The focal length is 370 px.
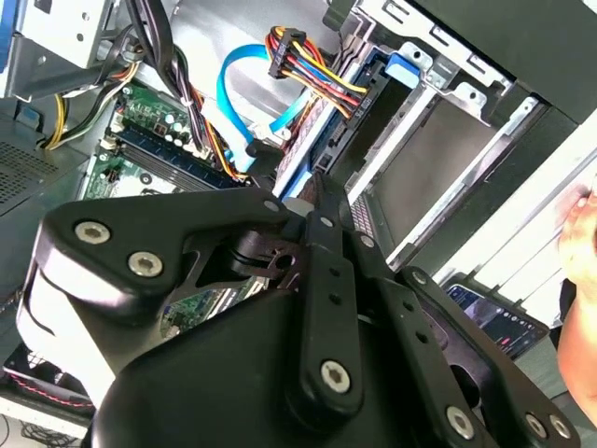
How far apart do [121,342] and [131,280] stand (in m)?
0.012

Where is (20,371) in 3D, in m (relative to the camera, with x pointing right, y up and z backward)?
(-0.231, -0.124, -0.304)

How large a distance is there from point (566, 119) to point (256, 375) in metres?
0.189

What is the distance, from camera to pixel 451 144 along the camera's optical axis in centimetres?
25.9

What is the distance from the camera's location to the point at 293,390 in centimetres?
6.2

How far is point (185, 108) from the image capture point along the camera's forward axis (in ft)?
1.093

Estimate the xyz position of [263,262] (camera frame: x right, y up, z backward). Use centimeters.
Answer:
(-1.1, -1.3, -11.8)

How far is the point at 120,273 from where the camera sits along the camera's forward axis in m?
0.066

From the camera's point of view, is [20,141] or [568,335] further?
[568,335]

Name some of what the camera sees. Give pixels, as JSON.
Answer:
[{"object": "blue flat cable", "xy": [222, 99]}]

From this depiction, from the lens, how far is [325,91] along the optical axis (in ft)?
0.605

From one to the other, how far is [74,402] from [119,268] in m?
0.324

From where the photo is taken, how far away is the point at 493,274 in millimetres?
432

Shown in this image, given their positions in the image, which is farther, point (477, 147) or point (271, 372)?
point (477, 147)

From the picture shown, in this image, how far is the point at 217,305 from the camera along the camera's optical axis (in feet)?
1.164

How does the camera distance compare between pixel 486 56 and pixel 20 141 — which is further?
pixel 20 141

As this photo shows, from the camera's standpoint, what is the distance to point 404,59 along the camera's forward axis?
0.590ft
